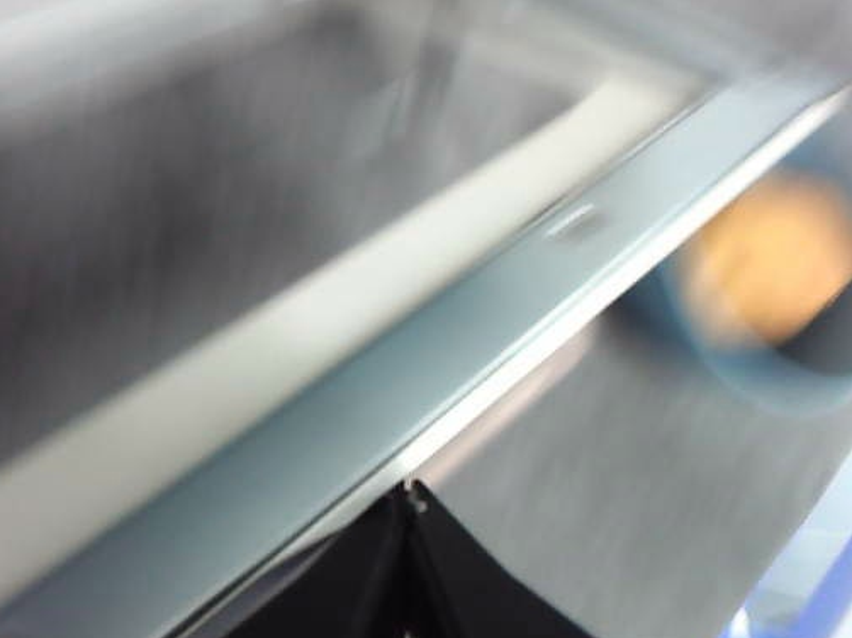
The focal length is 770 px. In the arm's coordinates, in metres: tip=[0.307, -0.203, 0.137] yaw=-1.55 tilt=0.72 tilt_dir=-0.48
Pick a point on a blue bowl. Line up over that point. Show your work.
Blue bowl: at (808, 374)
Going straight down, the gripper lands at: (243, 546)
Error right in the image ≈ 0.209 m
Error up in the image ≈ 0.066 m
Image right, in the arm's axes = (cos(yaw), sin(yaw)) = (cos(-1.55), sin(-1.55)) = (0.021, -1.000)
Image up, in the arm's axes = (-sin(yaw), cos(yaw)) = (1.000, 0.021)
Move = error right × image right + error up × image up = 0.209 × (0.021, -1.000) + 0.066 × (1.000, 0.021) = (0.070, -0.208) m
New position = tip + move = (0.307, -0.203) + (0.070, -0.208) = (0.377, -0.411) m
Length of the move = √(0.070² + (-0.208)²) = 0.219 m
Lined up to begin with (within 0.02 m)? 0.219 ≥ 0.02, so no
